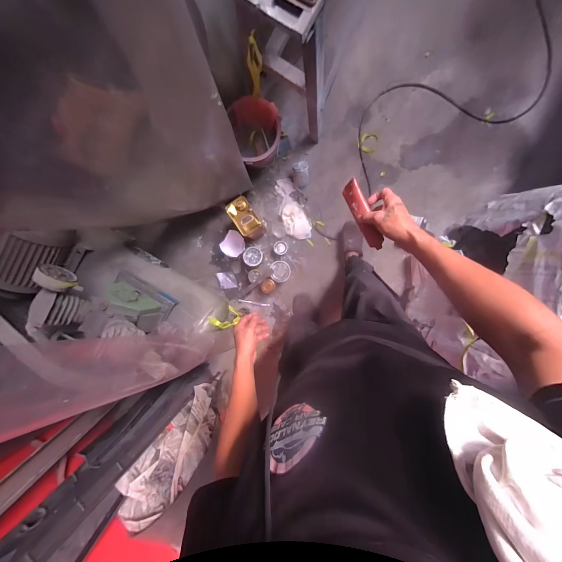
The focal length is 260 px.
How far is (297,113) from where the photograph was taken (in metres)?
1.228

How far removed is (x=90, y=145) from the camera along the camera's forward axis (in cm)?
110.8

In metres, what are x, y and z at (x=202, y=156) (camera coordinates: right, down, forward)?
(-0.293, -0.467, 0.961)

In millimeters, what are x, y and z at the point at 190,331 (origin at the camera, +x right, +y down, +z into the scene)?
(-347, 191, 981)

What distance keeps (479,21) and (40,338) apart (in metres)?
2.161

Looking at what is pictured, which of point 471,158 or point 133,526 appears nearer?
point 133,526

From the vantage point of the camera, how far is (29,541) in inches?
29.86

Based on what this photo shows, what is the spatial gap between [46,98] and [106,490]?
145.6 cm

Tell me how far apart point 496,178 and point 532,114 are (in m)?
0.362

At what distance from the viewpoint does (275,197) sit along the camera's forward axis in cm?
139.0

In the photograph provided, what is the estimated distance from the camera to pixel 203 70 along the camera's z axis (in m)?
0.724

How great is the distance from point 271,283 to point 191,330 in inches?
18.96

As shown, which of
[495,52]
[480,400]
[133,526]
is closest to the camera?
[480,400]

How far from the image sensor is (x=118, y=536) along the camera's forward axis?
3.522 feet

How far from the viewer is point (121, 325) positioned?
757 mm

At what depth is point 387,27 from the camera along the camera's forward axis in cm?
125.5

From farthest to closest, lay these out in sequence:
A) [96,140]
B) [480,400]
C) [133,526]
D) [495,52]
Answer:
1. [495,52]
2. [96,140]
3. [133,526]
4. [480,400]

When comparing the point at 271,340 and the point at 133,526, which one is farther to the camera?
the point at 271,340

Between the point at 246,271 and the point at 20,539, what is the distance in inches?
47.34

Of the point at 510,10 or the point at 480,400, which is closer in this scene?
the point at 480,400

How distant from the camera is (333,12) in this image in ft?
3.221

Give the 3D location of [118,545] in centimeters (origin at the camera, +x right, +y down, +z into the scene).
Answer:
(-67.0, 109.0, 105.8)

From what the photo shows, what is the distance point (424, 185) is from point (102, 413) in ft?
6.113
